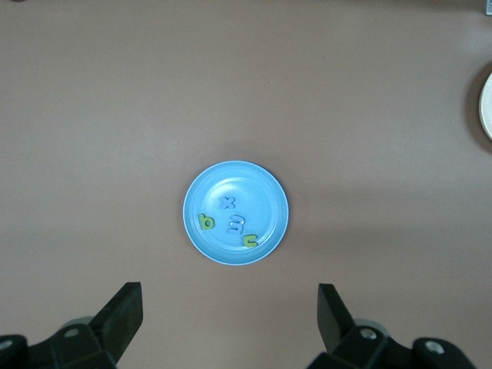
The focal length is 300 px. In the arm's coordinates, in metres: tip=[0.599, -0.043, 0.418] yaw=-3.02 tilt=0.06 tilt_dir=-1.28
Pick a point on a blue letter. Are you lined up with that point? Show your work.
Blue letter: at (236, 225)
Spot straight below the gripper: (246, 214)
Gap right in the image: about -0.020 m
Gap up in the image: about -0.022 m
Image right, in the arm's axes = (cos(yaw), sin(yaw)) = (cos(-3.02), sin(-3.02)) = (-0.993, -0.121)
Image up, in the arm's axes = (-sin(yaw), cos(yaw)) = (0.121, -0.993)
Move = gap right * image right + gap up * image up = -0.020 * (-0.993, -0.121) + (-0.022) * (0.121, -0.993) = (0.017, 0.024) m
Goal = tip + move = (0.599, -0.043) + (0.017, 0.024) = (0.616, -0.019) m
Length of the move = sqrt(0.017^2 + 0.024^2) = 0.029 m
Lined up (within 0.02 m)? 0.029 >= 0.02, so no
